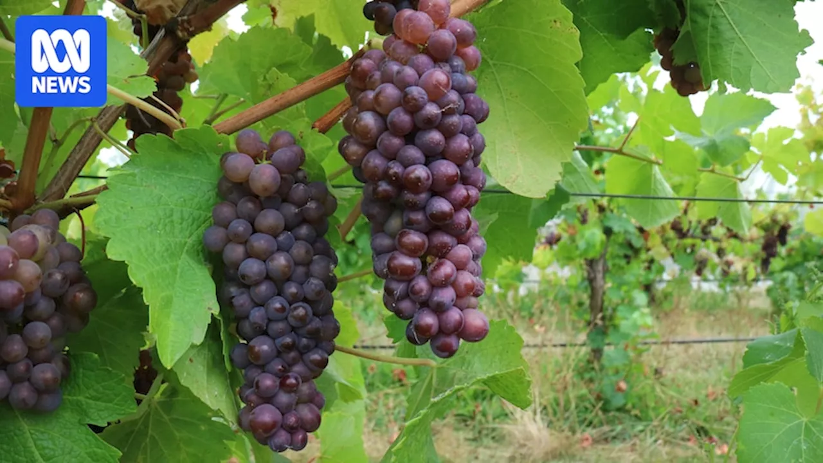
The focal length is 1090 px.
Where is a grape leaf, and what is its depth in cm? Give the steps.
Location: (167, 231)
Opposite edges: (164, 136), (170, 365)
Size in pixels = √((170 − 164)² + (365 − 136)²) = 229 px
Physical size ≈ 11.8 cm
Depth = focal length × physical size / size in pixels = 1090 × 11.8 / 229 = 56.2 cm
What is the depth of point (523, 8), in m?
0.607
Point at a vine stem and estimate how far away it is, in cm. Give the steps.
Location: (288, 97)
Opposite edges: (219, 132), (362, 53)
Size in pixels = √((362 − 219)² + (132 − 53)²) = 163 px
Physical size ≈ 8.9 cm
Depth = focal length × physical size / size in pixels = 1090 × 8.9 / 163 = 59.5 cm
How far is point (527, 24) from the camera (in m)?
0.611
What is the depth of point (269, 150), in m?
0.580
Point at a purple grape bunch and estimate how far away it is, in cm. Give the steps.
Location: (278, 285)
Opposite edges: (255, 132), (290, 448)
Size in pixels = √((290 − 255)² + (448 − 132)²) = 318 px
Physical size ≈ 16.4 cm
Depth = focal length × physical size / size in pixels = 1090 × 16.4 / 318 = 56.2 cm
